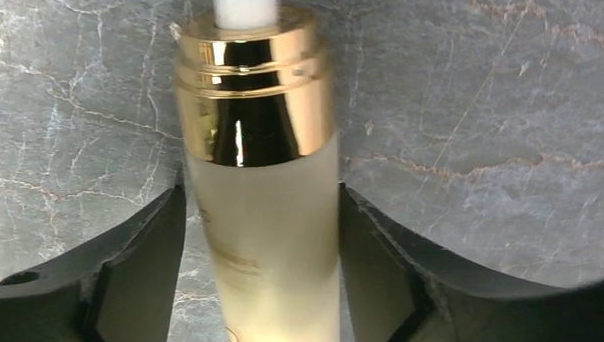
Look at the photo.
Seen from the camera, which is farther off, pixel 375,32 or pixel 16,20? pixel 375,32
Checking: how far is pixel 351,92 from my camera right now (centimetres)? 14.5 centimeters
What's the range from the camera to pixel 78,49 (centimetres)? 11.8 centimeters
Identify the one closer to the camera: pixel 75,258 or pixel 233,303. pixel 75,258
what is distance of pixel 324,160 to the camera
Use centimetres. 12.5 centimeters
